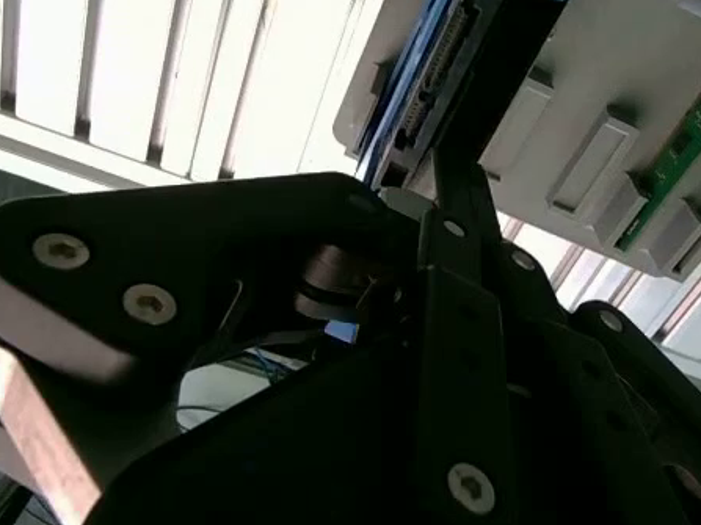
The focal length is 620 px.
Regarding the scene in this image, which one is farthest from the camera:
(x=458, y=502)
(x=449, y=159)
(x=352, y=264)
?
(x=449, y=159)

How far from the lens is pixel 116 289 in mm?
79

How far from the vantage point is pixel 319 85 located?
1.020ft

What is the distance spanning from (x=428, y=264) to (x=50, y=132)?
12.12 inches

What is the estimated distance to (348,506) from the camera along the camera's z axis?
0.224 feet

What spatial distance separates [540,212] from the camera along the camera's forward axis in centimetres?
32.4

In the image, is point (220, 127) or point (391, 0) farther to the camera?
point (220, 127)

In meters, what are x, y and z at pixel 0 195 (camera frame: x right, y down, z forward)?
(-0.766, -0.150, 1.419)

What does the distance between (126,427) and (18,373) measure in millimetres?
15

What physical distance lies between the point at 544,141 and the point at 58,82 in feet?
0.827

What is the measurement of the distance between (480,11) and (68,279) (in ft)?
0.340

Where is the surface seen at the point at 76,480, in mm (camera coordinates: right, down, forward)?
(-30, 24, 72)

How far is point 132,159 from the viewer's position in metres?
0.352

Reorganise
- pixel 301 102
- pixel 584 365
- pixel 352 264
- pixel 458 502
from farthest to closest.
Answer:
pixel 301 102
pixel 352 264
pixel 584 365
pixel 458 502

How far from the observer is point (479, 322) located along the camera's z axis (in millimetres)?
92

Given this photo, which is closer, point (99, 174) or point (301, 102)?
point (301, 102)

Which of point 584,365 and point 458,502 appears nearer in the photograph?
point 458,502

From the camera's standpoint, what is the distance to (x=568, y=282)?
0.358 meters

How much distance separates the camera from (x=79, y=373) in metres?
0.076

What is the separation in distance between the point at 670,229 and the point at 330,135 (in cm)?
18.6

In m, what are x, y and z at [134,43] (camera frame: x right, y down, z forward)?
(-0.107, -0.109, 0.312)

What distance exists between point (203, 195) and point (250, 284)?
0.016 metres

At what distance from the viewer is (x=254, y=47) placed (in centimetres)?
30.5
